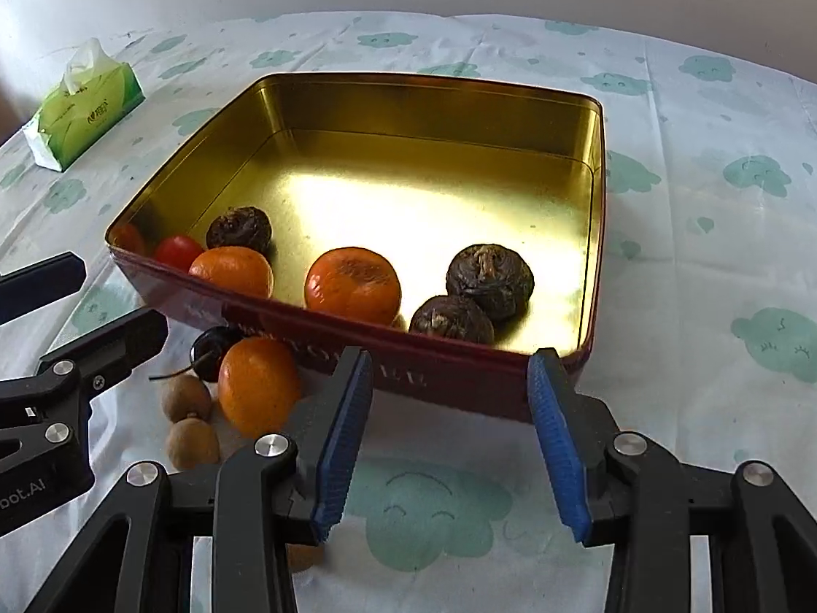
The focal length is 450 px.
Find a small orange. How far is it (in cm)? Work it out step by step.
Position in the image: (351, 280)
Opposite edges: (308, 272), (400, 293)
Size in the image = sqrt((400 - 308)**2 + (293 - 272)**2) = 94 px
True size ~ 4.1 cm
Depth = focal length * true size / size in the image = 450 * 4.1 / 94 = 19.6 cm
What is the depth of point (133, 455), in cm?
15.4
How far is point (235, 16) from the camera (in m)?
0.712
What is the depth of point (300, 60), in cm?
42.7
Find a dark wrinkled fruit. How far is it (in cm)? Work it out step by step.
Position in the image: (489, 274)
Opposite edges: (456, 255), (527, 302)
Size in the image = sqrt((527 - 456)**2 + (302 - 255)**2) = 85 px
True size ~ 3.8 cm
Depth = focal length * true size / size in the image = 450 * 3.8 / 85 = 20.1 cm
